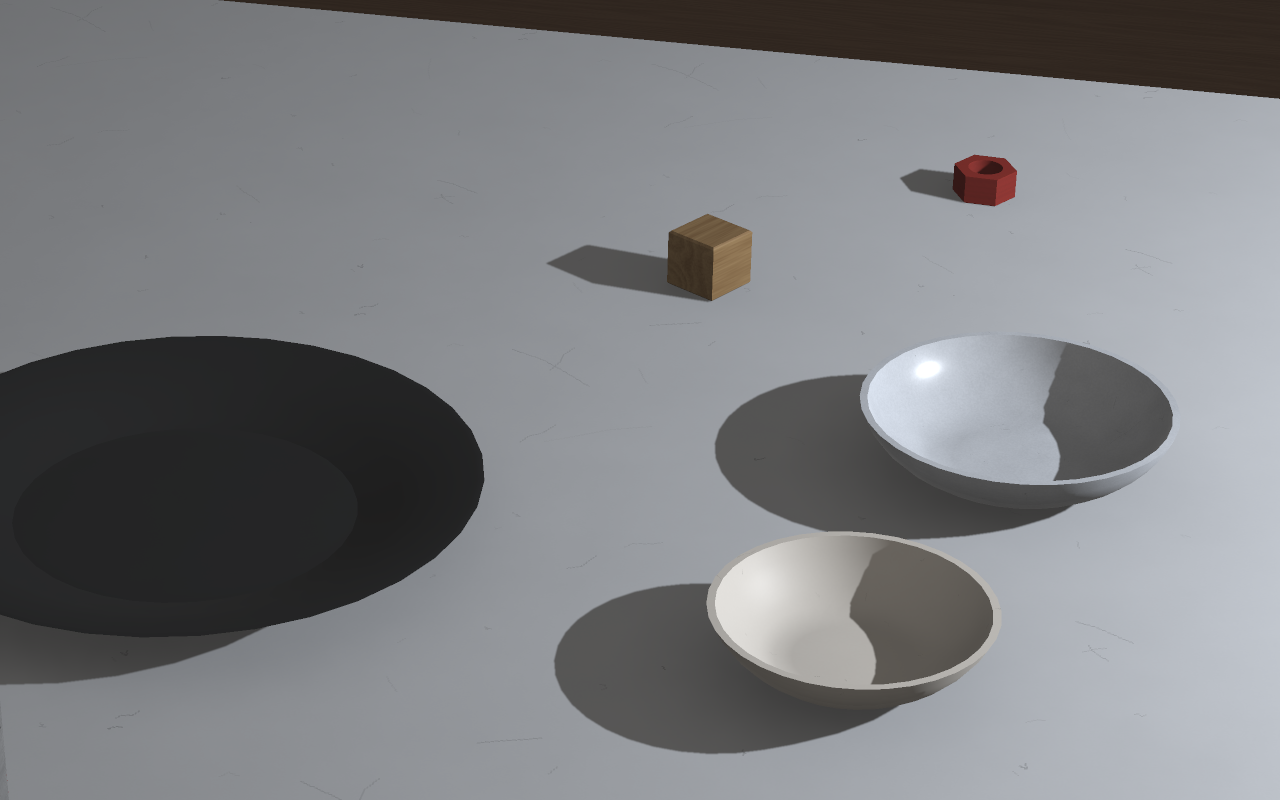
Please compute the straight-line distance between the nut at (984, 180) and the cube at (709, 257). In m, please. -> 0.17 meters
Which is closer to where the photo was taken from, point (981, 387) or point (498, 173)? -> point (981, 387)
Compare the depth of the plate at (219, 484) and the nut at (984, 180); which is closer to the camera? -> the plate
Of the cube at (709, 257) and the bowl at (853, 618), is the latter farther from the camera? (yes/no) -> no
